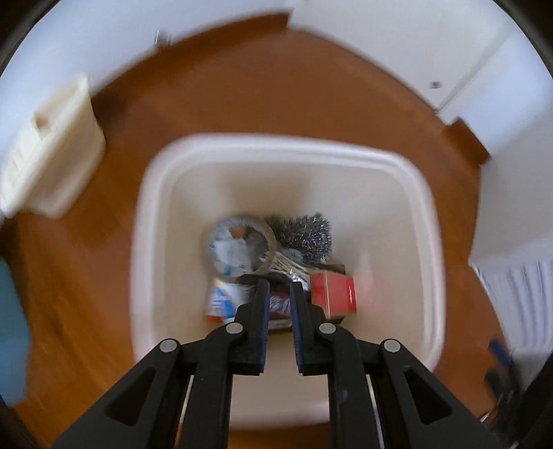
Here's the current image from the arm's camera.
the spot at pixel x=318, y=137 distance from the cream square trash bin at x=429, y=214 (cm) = 39.0
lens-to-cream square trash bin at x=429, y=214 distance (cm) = 14.1
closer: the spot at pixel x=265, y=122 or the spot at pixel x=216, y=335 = spot at pixel x=216, y=335
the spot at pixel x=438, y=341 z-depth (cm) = 11.2
